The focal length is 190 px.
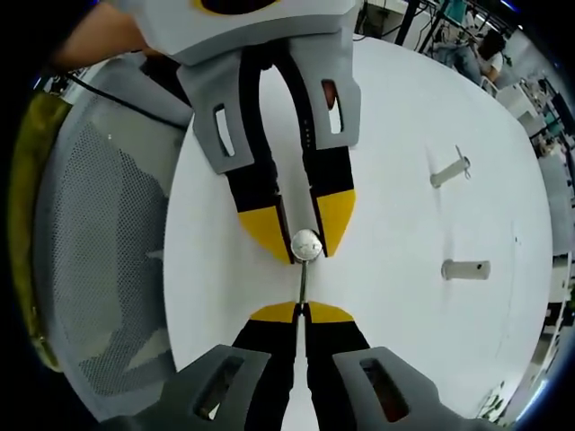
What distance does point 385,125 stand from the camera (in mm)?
209

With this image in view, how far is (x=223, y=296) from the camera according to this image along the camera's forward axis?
0.549 ft

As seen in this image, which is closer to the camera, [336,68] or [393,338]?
[336,68]

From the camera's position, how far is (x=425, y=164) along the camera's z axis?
19.8 centimetres

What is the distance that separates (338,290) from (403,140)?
0.658 feet

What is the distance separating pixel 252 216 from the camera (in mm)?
103

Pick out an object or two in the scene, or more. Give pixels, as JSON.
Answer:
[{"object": "cotter pin", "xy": [303, 285]}]

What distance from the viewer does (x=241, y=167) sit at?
3.52 inches

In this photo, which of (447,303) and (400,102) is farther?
(400,102)

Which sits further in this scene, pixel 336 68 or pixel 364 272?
pixel 364 272

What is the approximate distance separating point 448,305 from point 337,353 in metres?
0.209

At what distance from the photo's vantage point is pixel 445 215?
18.6 centimetres

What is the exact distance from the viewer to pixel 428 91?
232 mm

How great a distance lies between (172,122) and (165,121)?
0.012 meters

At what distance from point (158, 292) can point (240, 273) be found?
14.0cm

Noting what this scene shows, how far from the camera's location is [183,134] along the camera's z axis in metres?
0.219

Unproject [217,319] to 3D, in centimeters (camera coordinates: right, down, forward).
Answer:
(-7.9, 10.1, 16.2)

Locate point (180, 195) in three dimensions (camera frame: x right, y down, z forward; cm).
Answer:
(-13.2, -2.8, 18.8)
